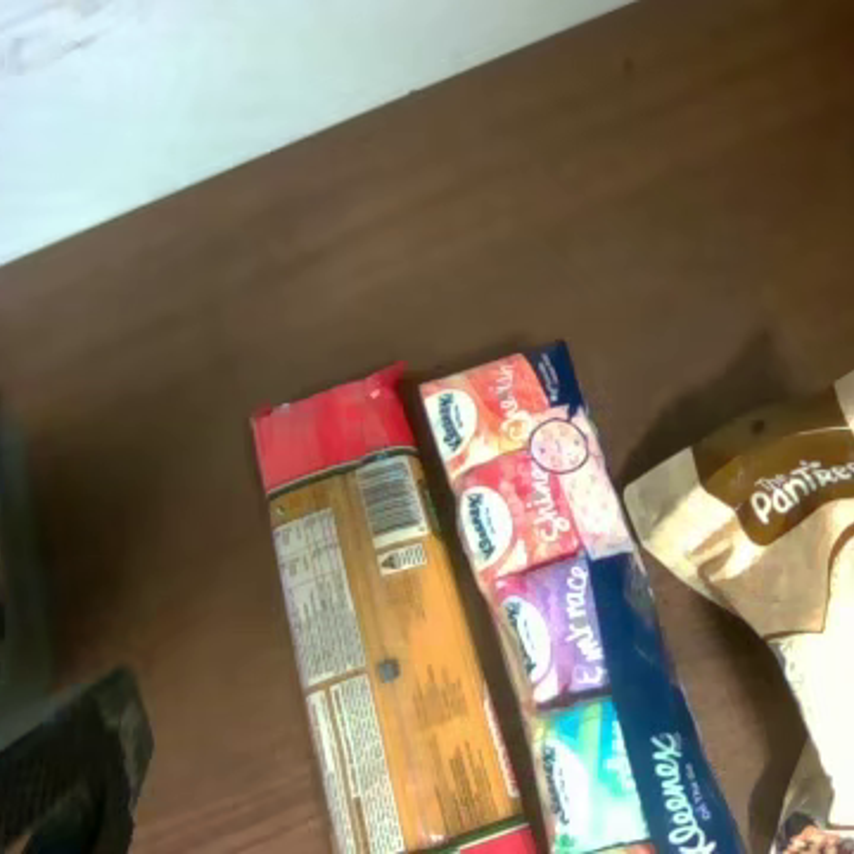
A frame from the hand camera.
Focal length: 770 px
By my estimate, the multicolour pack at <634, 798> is 27.8 cm from the camera.
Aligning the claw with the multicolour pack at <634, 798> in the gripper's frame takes 3.7 cm to the right and 16.8 cm down.
